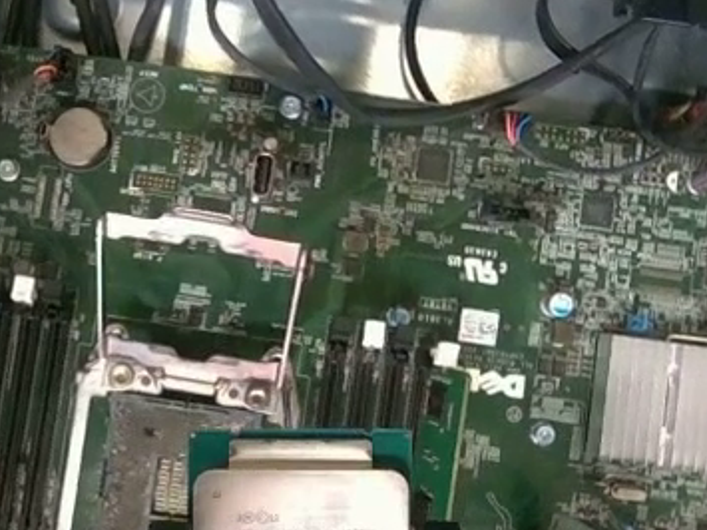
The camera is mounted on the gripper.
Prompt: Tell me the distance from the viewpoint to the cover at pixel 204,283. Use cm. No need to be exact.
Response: 27 centimeters.

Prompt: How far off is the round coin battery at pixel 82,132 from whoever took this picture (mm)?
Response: 260 millimeters.

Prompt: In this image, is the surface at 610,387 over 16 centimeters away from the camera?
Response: Yes.

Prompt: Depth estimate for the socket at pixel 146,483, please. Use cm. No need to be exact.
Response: 26 centimeters.

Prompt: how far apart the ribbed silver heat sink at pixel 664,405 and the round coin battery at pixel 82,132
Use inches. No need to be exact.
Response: 8 inches.

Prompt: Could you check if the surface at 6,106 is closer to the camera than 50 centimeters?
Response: Yes.

